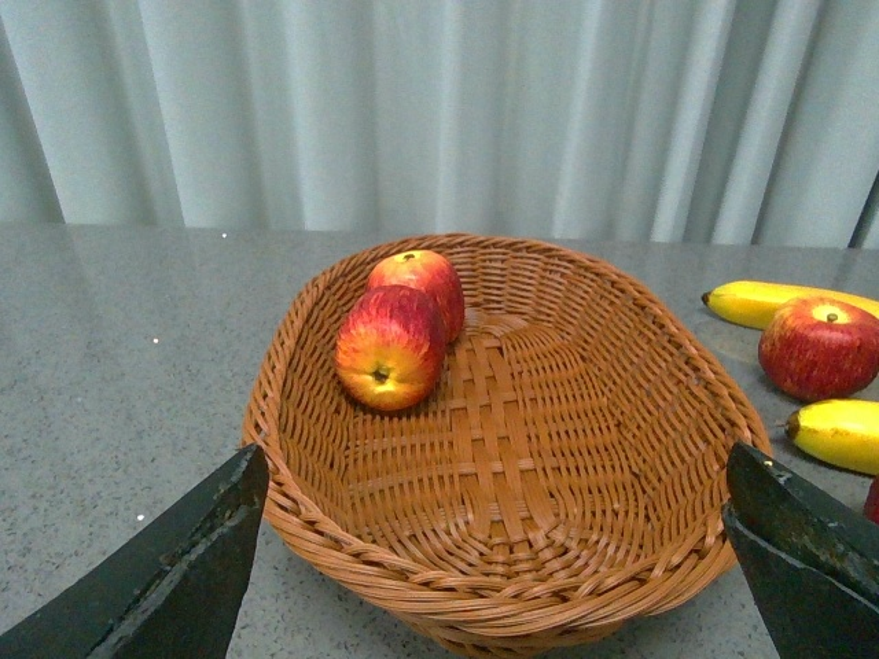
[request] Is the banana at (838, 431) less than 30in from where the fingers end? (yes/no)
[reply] yes
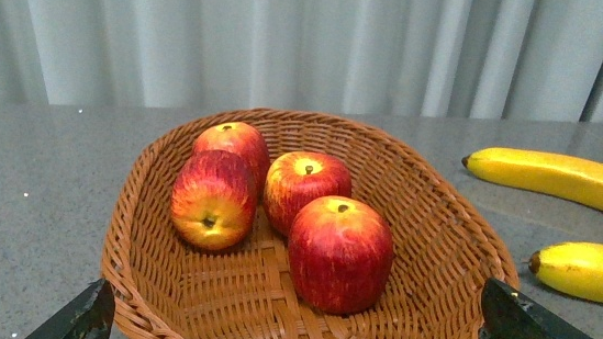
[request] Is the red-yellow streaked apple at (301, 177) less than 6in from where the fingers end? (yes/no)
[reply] no
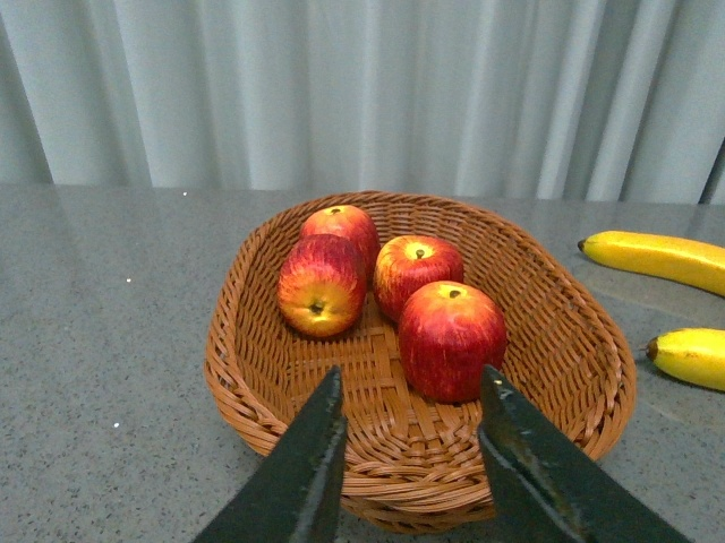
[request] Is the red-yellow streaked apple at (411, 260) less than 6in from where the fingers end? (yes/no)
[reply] no
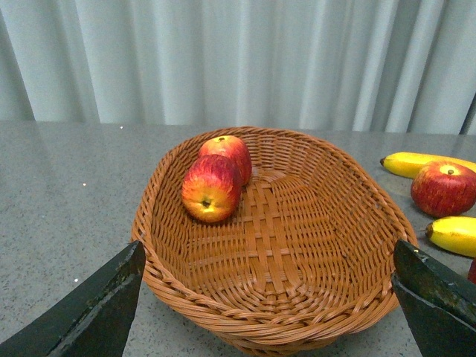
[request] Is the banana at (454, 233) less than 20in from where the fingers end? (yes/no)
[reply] yes
